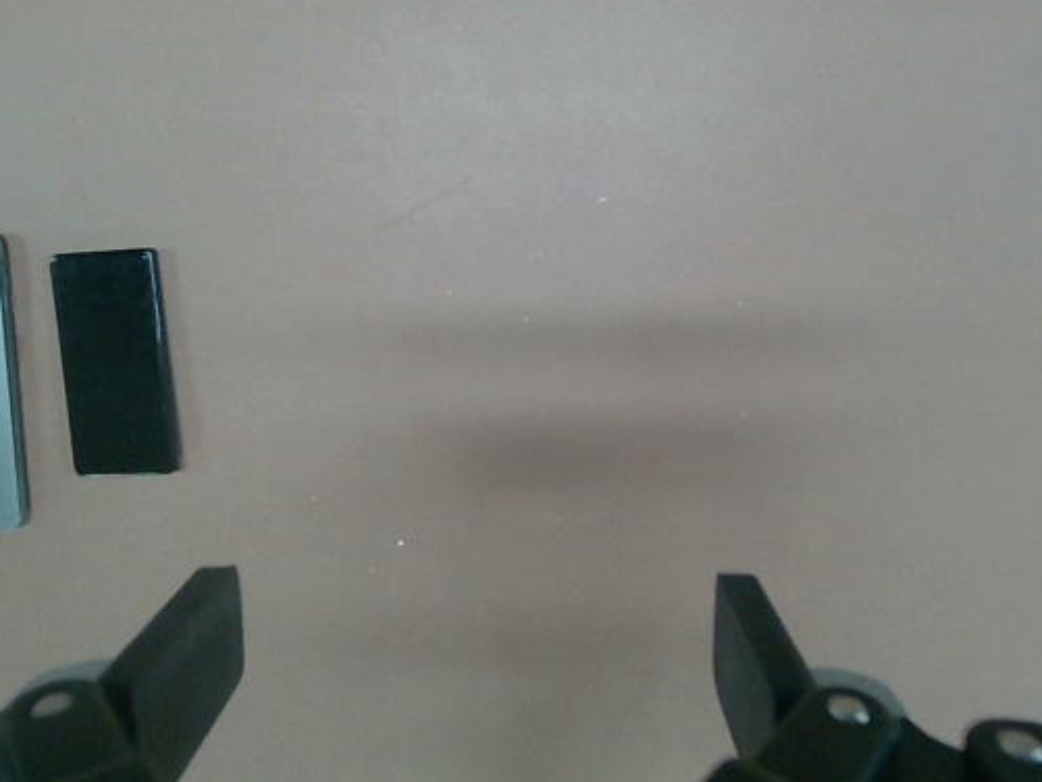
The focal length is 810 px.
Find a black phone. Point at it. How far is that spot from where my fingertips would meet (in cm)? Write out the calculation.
Where the fingertips would meet: pixel (486, 591), depth: about 16.4 cm
Black phone: pixel (107, 290), depth: about 54.7 cm
Ahead = object depth - fingertip depth = 54.7 - 16.4 = 38.3 cm
Right of the fingertips: about -28.5 cm
Down from the fingertips: about -6.6 cm
Total distance = sqrt(ahead^2 + right^2 + down^2) = sqrt(38.3^2 + (-28.5)^2 + (-6.6)^2) = 48.2 cm
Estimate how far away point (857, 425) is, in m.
0.549
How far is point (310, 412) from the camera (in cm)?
55.9
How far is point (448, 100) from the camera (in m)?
0.529
